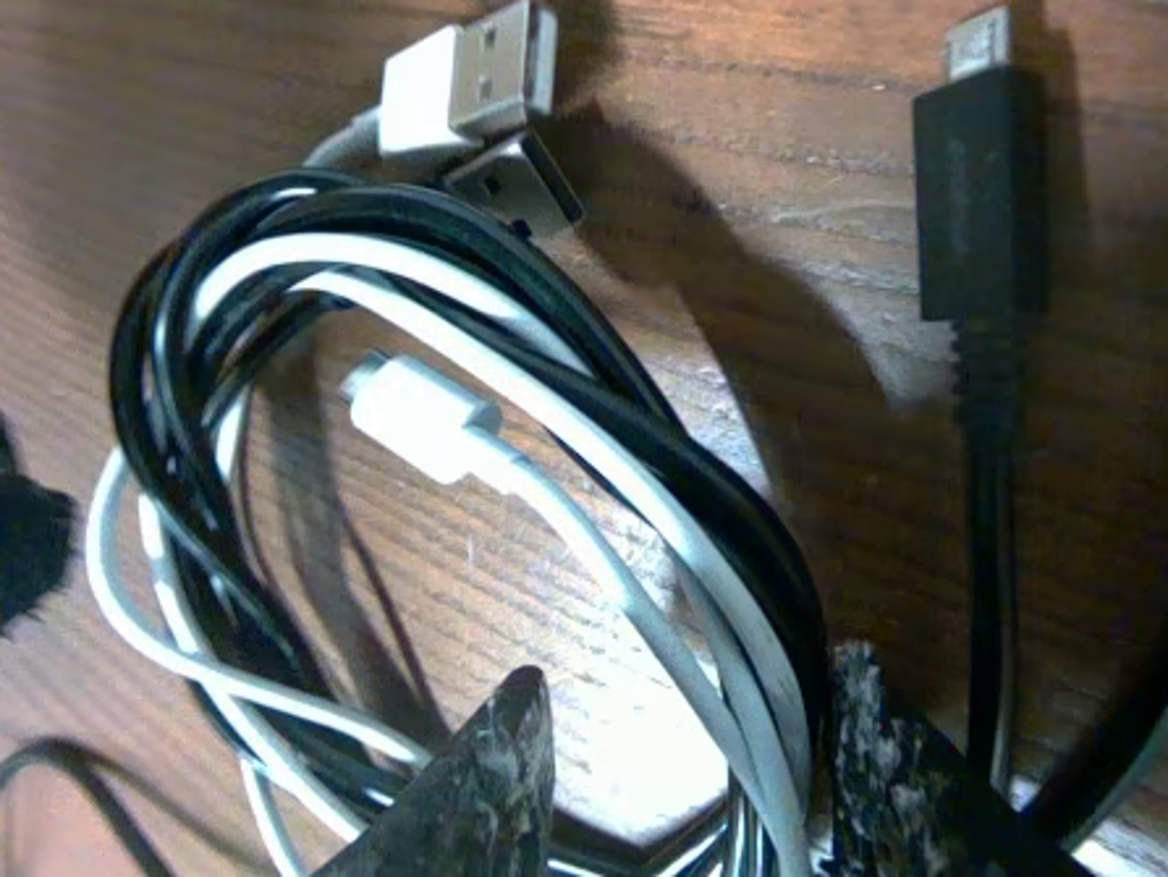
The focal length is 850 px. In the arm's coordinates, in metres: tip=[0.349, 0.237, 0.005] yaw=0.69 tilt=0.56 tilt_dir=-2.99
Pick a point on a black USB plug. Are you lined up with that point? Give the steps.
Black USB plug: at (980, 195)
Where the gripper would land: (724, 702)
Offset right in the image ~ 0.030 m
Offset up in the image ~ 0.060 m
Image right, in the arm's axes = (cos(yaw), sin(yaw)) = (cos(0.69), sin(0.69)) = (0.771, 0.637)
Image up, in the arm's axes = (-sin(yaw), cos(yaw)) = (-0.637, 0.771)
Move = offset right * image right + offset up * image up = 0.030 * (0.771, 0.637) + 0.060 * (-0.637, 0.771) = (-0.015, 0.065) m
New position = tip + move = (0.349, 0.237) + (-0.015, 0.065) = (0.334, 0.302) m
Length of the move = sqrt((-0.015)**2 + 0.065**2) = 0.067 m
Lined up (within 0.02 m)? 0.067 >= 0.02, so no
